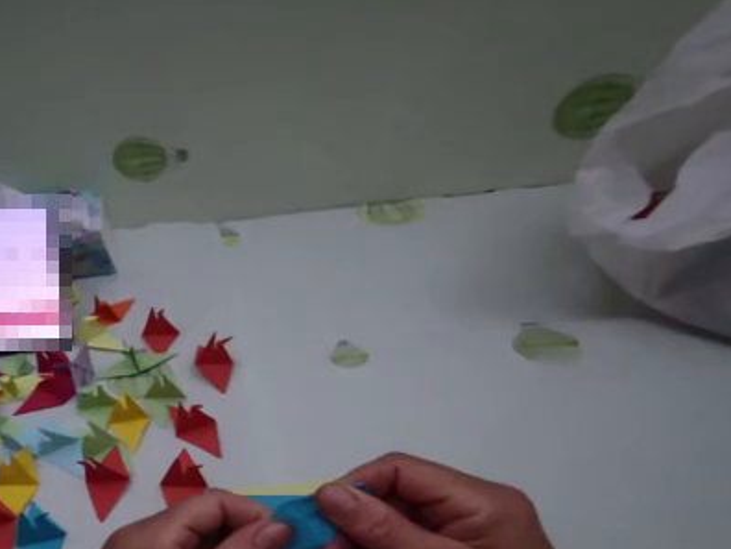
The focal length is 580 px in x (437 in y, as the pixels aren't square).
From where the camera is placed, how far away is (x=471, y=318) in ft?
1.57

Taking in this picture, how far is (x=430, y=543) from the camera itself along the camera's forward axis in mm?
201

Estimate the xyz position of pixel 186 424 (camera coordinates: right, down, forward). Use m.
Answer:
(-0.109, 0.122, 0.344)

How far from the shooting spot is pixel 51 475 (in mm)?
296

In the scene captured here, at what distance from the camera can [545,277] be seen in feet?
1.74

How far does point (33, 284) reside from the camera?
0.42 m

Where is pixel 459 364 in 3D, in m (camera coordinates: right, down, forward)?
(0.064, 0.083, 0.431)

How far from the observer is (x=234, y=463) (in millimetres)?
321

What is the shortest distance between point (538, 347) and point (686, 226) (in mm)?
117

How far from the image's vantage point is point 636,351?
0.45m

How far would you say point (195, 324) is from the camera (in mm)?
445

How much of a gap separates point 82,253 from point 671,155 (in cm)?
40.0

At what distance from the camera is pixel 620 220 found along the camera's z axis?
1.376 feet

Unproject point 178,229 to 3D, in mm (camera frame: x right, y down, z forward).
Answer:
(-179, -62, 573)
